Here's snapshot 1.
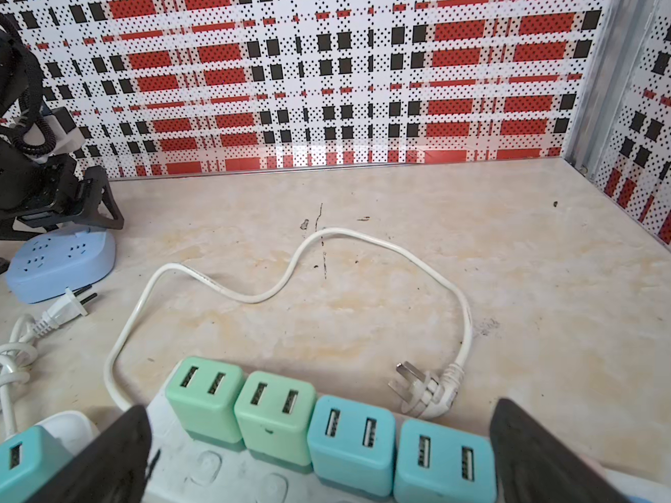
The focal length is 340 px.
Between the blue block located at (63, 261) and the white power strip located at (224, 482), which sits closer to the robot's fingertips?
The white power strip
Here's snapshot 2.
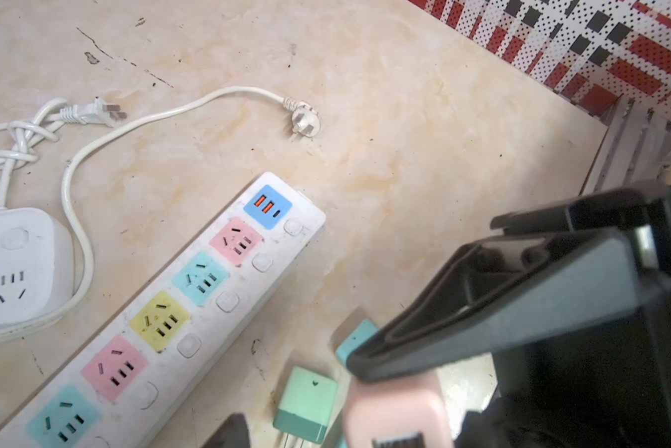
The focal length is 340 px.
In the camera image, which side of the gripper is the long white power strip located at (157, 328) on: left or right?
Left
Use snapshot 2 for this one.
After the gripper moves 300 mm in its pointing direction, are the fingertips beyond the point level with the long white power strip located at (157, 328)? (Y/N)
Y
